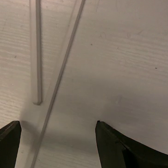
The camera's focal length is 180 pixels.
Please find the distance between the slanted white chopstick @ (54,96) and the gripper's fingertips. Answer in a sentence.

The distance separating the slanted white chopstick @ (54,96) from the fingertips is 0.9 inches.

